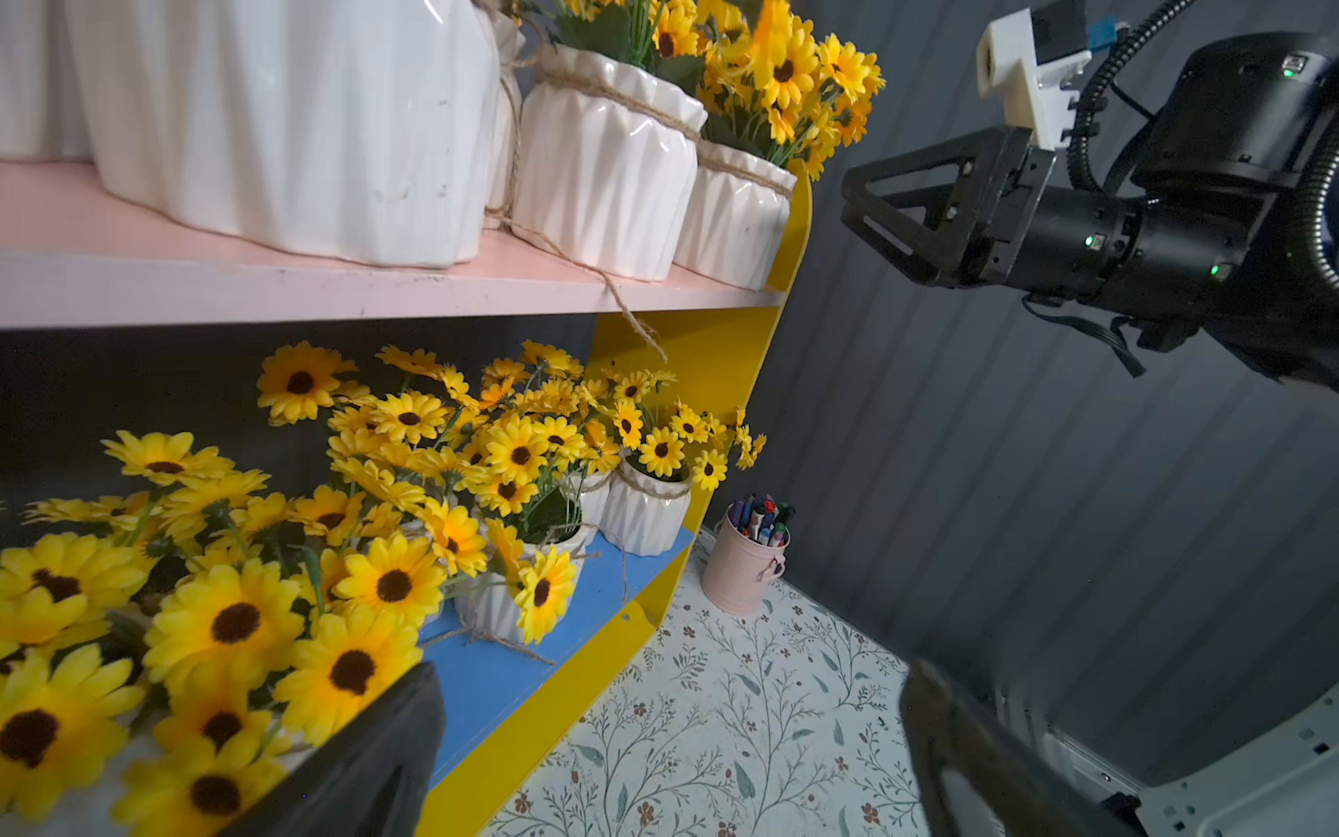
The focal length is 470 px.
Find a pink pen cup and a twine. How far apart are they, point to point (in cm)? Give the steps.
Pink pen cup: pixel (746, 565), depth ≈ 63.0 cm
Twine: pixel (741, 172), depth ≈ 30.2 cm
Difference in the image plane ≈ 33.8 cm
Depth difference = 63.0 − 30.2 = 32.8 cm
Straight-line distance = √(difference in the image plane² + depth difference²) = √(33.8² + 32.8²) = 47.1 cm
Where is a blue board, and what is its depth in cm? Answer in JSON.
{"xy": [490, 678], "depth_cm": 31.8}
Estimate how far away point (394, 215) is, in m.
0.120
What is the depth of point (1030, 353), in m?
0.602
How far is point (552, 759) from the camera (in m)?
0.423
